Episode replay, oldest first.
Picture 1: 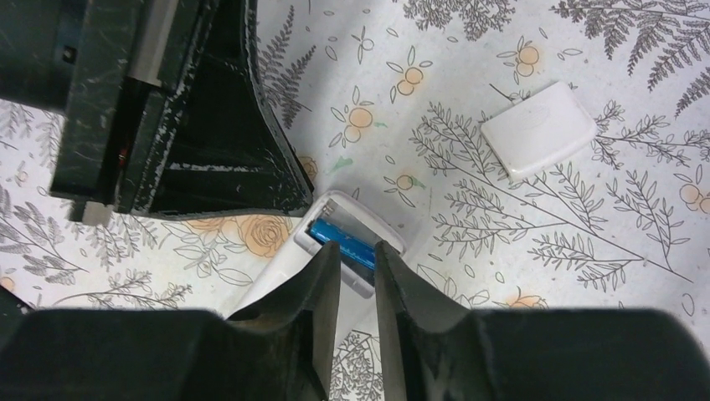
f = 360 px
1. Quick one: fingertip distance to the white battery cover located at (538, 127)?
About 11.4cm from the white battery cover located at (538, 127).
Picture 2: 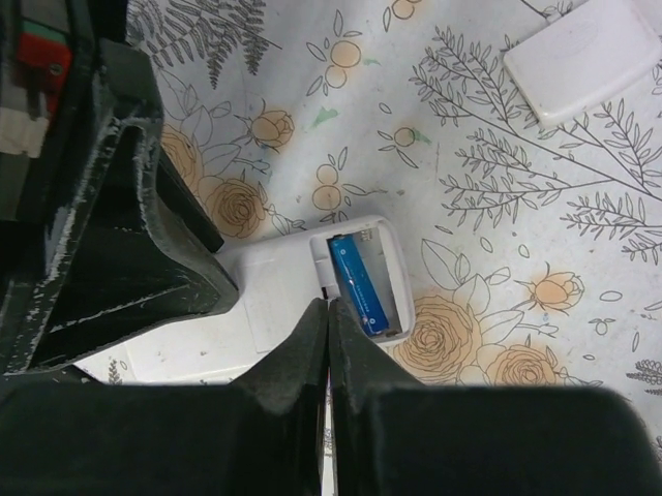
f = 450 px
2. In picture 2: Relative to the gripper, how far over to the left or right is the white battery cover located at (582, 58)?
Estimate: 9.7cm right.
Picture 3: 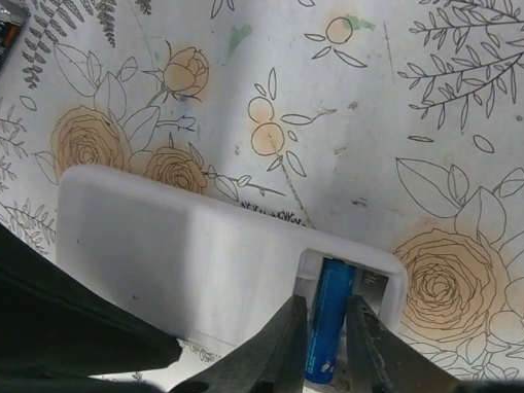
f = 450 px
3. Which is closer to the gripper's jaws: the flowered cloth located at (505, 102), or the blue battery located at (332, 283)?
Closest is the blue battery.
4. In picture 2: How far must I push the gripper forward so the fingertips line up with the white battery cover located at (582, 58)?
8.4cm ahead.
